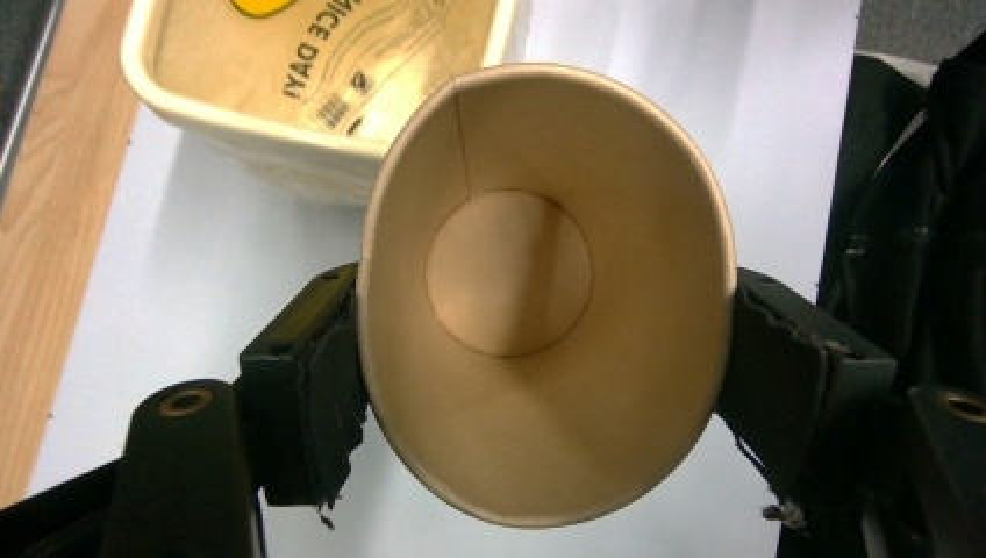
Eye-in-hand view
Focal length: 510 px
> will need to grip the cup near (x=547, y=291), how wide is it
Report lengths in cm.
6.0 cm.
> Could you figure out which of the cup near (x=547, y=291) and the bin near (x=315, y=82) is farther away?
The bin.
